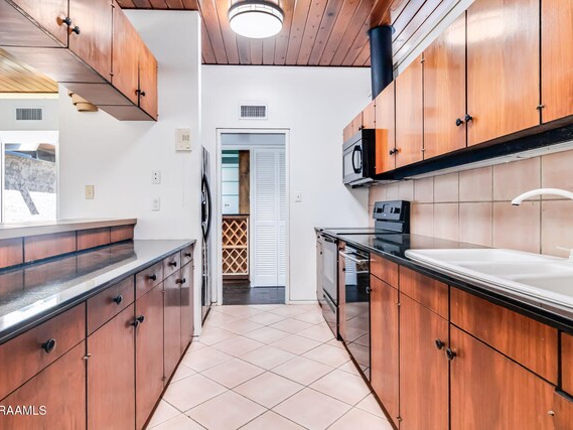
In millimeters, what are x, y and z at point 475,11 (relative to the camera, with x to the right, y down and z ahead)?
(766, -825, 1342)

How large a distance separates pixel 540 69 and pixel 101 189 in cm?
275

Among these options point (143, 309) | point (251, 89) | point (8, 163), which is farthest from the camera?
point (8, 163)

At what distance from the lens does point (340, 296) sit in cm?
240

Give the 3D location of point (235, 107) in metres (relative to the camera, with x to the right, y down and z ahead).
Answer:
(-0.56, -1.16, 3.51)

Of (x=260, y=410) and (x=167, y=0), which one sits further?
(x=167, y=0)

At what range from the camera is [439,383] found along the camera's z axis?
1.12m

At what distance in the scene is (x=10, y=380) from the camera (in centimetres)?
66

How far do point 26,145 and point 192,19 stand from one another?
124 inches

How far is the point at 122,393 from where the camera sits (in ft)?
4.02

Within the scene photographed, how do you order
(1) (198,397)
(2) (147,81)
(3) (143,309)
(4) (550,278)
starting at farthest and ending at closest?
(2) (147,81) → (1) (198,397) → (3) (143,309) → (4) (550,278)

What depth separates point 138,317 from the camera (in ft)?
4.51

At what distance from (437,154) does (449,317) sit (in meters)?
0.90

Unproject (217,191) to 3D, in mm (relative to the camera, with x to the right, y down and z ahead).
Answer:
(-748, -249, 3487)

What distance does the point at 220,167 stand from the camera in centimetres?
351

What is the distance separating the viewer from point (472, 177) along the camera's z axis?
71.2 inches

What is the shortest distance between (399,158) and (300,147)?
1602 mm

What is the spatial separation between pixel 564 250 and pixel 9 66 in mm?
4554

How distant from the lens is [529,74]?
1.06 meters

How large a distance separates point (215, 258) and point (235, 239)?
1.22m

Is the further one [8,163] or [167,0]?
[8,163]

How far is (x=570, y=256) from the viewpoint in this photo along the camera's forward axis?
1.16m

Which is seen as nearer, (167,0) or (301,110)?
(167,0)
